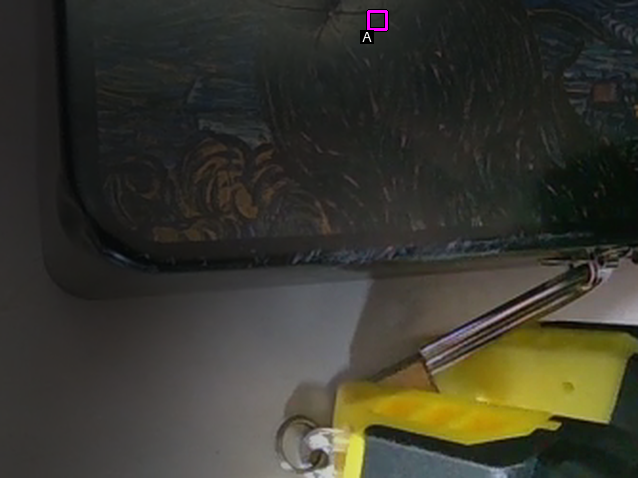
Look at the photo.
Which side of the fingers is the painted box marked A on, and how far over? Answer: Roughly 0.9 centimeters right.
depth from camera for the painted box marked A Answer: The painted box marked A sits about 14.7 centimeters away.
